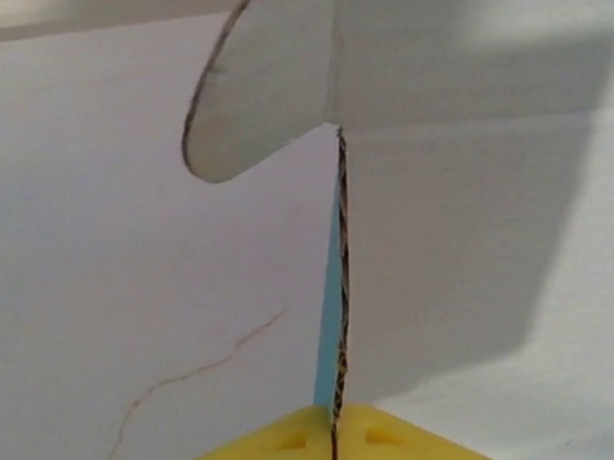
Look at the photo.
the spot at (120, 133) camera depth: 33.9 cm.
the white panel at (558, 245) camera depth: 10.3 cm.
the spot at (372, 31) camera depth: 6.7 cm.
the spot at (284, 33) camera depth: 6.4 cm.
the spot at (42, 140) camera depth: 32.7 cm.
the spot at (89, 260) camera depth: 26.9 cm.
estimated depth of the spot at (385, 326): 9.9 cm.
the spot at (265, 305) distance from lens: 26.0 cm.
